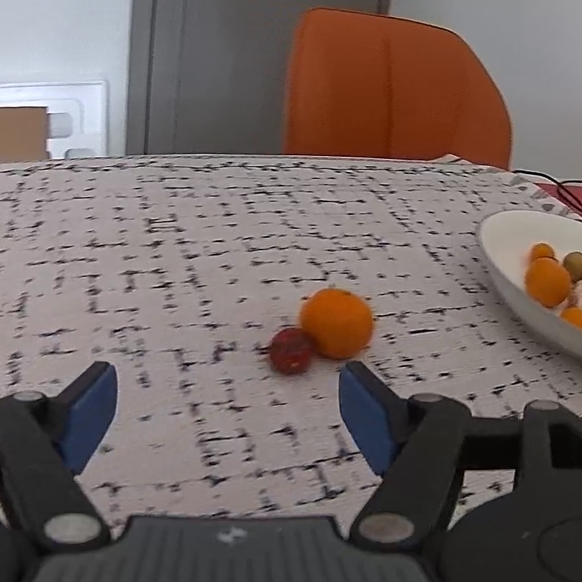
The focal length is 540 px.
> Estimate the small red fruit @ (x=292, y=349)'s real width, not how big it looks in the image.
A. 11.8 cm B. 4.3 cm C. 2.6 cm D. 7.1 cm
C
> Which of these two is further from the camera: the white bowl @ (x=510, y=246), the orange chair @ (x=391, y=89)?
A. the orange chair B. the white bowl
A
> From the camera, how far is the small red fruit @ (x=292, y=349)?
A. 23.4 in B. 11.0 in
B
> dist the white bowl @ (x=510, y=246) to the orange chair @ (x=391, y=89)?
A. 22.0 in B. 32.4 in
A
